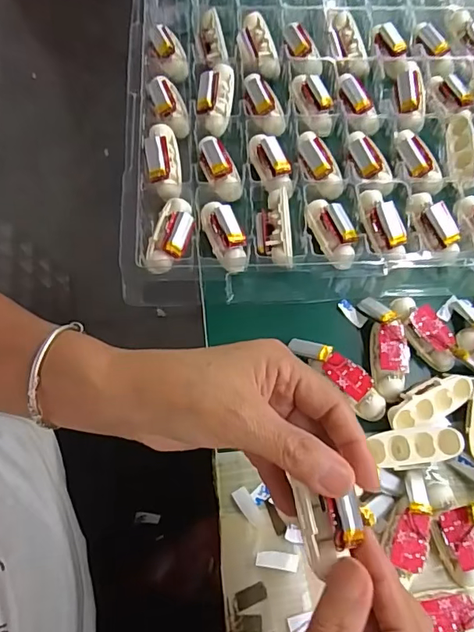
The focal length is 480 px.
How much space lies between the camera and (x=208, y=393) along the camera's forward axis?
0.224 meters

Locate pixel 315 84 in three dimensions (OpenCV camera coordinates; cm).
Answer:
(7.2, -20.6, 44.0)

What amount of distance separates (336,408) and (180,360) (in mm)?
83

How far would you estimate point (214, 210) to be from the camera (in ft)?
1.271

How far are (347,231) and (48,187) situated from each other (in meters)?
1.291

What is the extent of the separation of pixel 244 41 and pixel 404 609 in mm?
476

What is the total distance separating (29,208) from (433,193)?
52.51 inches

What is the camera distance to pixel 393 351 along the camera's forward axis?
340mm

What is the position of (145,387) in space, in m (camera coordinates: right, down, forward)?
(-0.044, 0.036, 0.231)

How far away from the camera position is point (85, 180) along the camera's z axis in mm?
1452

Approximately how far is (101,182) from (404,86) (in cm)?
117.1

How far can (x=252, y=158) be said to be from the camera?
0.420m

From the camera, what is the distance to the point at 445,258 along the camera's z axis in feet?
1.213

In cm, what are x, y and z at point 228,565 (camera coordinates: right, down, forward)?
(-0.5, 16.0, 29.4)

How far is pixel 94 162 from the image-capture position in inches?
57.00

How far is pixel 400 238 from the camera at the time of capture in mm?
371

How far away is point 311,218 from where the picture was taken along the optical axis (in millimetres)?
392
